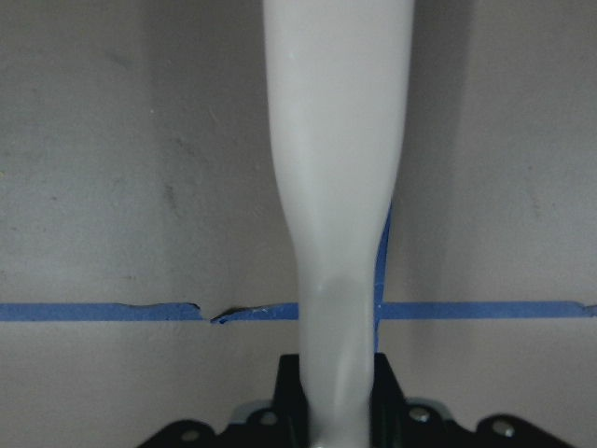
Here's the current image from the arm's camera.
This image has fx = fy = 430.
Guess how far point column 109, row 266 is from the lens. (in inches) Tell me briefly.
The estimated depth of point column 109, row 266 from the camera is 7.8 inches.
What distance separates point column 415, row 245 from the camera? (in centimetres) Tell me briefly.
The range from the camera to point column 415, row 245 is 20.1 centimetres.
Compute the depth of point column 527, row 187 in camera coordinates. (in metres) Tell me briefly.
Seen from the camera, point column 527, row 187 lies at a depth of 0.193 metres.
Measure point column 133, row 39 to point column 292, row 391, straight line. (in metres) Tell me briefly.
As the crow flies, point column 133, row 39 to point column 292, row 391 is 0.140 metres.
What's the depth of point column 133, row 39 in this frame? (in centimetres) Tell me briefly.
Along the camera's viewing axis, point column 133, row 39 is 16.4 centimetres out.
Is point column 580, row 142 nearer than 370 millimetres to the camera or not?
Yes
